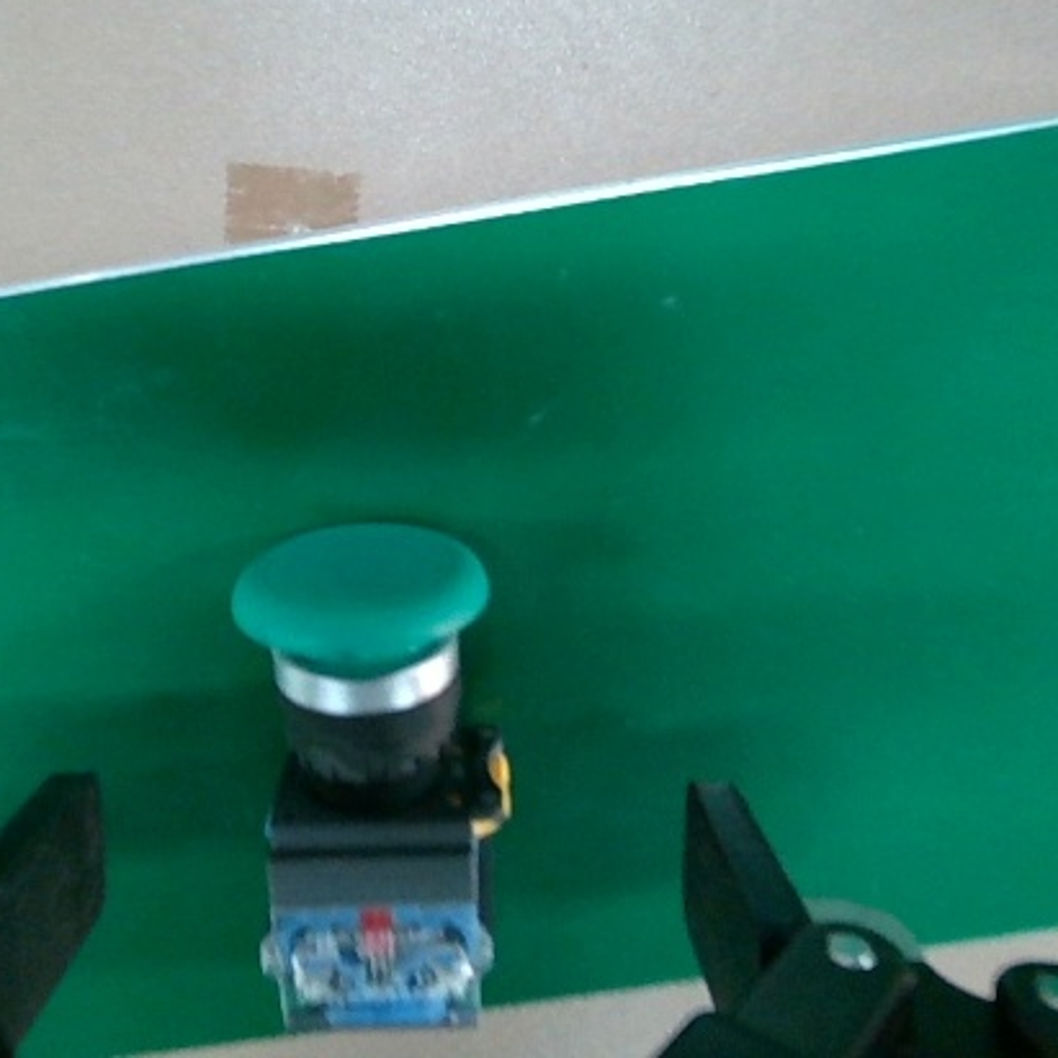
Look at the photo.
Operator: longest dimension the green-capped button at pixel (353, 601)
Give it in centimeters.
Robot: 4.0
